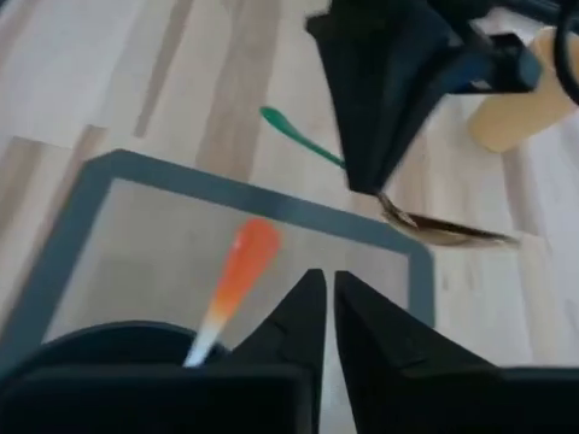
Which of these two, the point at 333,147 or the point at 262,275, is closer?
the point at 262,275

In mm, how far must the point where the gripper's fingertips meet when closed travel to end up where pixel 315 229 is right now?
212

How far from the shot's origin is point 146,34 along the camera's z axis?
0.362m

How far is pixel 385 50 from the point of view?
15.7 centimetres

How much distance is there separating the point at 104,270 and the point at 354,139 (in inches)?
7.60

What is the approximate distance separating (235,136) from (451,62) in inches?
8.03

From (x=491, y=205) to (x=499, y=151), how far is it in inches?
2.96

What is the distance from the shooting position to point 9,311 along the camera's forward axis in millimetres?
238

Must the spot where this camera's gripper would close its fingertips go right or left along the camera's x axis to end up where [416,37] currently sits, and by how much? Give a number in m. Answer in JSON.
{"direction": "right", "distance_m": 0.041}

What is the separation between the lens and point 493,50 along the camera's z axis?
0.626 ft

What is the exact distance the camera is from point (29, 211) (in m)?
0.266

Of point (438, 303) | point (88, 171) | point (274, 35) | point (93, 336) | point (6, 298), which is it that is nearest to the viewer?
point (93, 336)

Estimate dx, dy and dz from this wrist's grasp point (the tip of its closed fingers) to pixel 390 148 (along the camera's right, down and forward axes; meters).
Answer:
(0.032, -0.048, 0.059)

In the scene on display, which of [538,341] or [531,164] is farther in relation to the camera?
[531,164]

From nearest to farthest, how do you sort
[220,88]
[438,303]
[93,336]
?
[93,336], [438,303], [220,88]

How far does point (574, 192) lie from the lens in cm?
43.1

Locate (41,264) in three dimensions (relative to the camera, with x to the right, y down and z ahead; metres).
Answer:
(-0.162, 0.031, 0.254)

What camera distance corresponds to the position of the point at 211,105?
347mm

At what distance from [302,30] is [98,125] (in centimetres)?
23.9

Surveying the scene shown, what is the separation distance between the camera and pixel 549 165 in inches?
17.27

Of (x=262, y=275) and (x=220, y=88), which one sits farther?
(x=220, y=88)

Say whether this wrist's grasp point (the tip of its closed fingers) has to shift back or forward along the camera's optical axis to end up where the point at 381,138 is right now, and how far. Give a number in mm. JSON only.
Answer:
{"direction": "forward", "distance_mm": 55}

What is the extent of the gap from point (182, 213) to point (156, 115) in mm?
94

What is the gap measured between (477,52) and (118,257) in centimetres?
24.7

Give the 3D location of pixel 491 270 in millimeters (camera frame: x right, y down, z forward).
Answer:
(184, 49, 352)

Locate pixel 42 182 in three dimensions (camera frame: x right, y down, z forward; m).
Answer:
(-0.175, -0.024, 0.278)

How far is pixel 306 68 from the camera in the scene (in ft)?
1.310
